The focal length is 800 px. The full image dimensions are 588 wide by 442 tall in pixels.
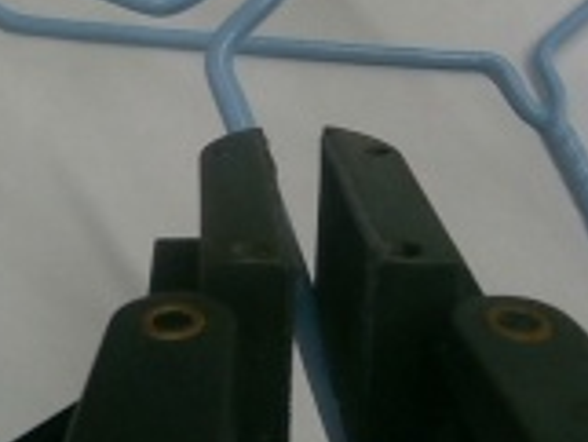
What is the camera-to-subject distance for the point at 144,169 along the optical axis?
0.191 metres

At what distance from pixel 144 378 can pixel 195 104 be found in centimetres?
14.4

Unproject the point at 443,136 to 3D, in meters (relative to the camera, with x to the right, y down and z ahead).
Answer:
(0.037, -0.021, 0.201)

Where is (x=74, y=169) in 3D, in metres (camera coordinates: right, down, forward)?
(-0.054, -0.013, 0.190)

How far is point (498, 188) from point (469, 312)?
0.128 metres

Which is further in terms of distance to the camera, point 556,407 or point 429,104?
point 429,104

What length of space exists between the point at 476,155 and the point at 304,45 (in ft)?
0.169

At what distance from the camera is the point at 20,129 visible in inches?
7.59

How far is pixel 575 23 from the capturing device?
0.703ft

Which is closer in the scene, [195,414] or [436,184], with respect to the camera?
[195,414]

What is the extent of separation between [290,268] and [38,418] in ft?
0.375

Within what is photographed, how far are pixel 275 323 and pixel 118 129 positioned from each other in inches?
5.16

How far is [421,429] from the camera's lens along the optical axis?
77 mm

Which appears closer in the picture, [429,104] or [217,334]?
[217,334]

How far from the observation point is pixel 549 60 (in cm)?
20.8

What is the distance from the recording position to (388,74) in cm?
20.6

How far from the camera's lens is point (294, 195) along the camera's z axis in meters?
0.192

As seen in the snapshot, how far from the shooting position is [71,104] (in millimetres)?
197

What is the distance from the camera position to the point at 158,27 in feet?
0.674

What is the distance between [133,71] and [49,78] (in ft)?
0.071

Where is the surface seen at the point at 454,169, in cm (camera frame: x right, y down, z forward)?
(3.9, -1.3, 19.8)
